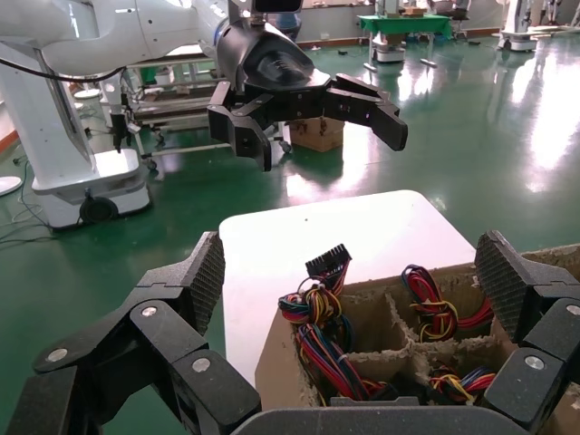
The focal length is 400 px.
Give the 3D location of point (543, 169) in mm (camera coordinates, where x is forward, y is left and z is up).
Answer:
(2588, -1752, 337)

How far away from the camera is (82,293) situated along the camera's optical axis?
1.92 meters

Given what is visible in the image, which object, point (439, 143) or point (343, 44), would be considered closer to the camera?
point (439, 143)

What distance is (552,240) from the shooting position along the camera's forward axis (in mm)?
1959

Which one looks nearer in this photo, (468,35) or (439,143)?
(439,143)

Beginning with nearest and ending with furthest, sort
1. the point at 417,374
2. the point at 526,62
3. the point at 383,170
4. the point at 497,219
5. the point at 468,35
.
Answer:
the point at 417,374, the point at 497,219, the point at 383,170, the point at 526,62, the point at 468,35

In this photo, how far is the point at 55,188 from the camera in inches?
84.58

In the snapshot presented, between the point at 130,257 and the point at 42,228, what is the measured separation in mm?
699

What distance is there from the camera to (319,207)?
1.08m

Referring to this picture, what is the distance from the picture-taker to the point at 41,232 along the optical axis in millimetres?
2393

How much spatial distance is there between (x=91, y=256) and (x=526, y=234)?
2316 mm

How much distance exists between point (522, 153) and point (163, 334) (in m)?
3.26

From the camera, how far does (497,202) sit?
90.41 inches

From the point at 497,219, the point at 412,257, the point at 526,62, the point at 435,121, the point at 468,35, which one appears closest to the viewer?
the point at 412,257

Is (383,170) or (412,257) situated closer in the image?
(412,257)

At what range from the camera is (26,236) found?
2.36m

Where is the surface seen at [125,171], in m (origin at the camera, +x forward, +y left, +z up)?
(2.260, 0.902, 0.253)

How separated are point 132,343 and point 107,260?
2213mm

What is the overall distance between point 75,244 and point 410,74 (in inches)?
161.13

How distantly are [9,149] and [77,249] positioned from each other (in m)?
2.04

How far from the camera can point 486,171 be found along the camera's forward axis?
2628 mm

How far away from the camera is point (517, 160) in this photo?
2716 millimetres

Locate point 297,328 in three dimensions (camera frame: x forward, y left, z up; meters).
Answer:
(0.375, -0.008, -0.106)
